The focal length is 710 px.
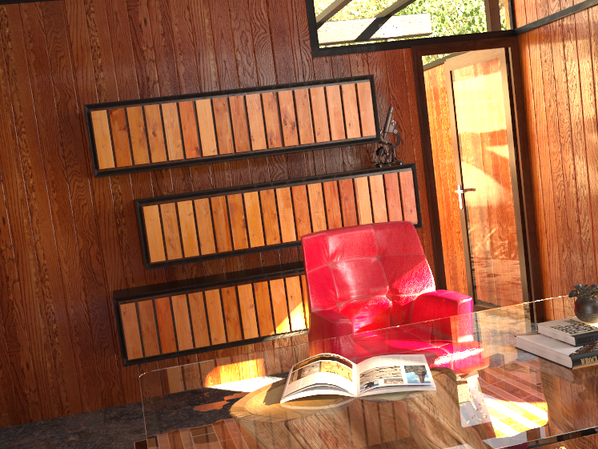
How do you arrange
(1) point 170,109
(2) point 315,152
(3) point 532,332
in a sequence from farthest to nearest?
(2) point 315,152
(1) point 170,109
(3) point 532,332

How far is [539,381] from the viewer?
1.88 m

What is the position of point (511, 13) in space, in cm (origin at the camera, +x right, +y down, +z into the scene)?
(138, -137, 472)

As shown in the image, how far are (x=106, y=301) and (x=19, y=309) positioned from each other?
1.61 ft

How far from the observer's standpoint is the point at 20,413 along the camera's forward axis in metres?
4.04

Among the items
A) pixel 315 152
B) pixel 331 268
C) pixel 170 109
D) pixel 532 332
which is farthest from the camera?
pixel 315 152

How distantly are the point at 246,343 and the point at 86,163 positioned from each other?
1.39 m

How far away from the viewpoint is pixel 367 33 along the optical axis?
14.7 feet

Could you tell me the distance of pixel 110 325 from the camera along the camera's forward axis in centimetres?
415

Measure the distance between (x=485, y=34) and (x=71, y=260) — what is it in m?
2.96

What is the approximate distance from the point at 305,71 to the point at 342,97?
0.39 meters

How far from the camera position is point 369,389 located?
192cm

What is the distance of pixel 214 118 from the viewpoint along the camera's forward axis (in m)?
3.95

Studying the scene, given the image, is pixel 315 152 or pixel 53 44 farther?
pixel 315 152

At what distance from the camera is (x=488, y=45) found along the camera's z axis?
4.66 m

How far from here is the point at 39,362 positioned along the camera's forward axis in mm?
4053

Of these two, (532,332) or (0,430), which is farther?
(0,430)

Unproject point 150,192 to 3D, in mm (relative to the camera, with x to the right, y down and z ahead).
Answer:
(-881, -192, 4170)

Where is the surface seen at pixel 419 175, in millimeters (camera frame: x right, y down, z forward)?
(767, -315, 4594)

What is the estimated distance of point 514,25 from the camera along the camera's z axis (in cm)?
472

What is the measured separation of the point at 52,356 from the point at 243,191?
1.48 meters

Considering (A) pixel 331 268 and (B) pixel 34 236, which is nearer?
(A) pixel 331 268

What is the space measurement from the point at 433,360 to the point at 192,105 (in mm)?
2252
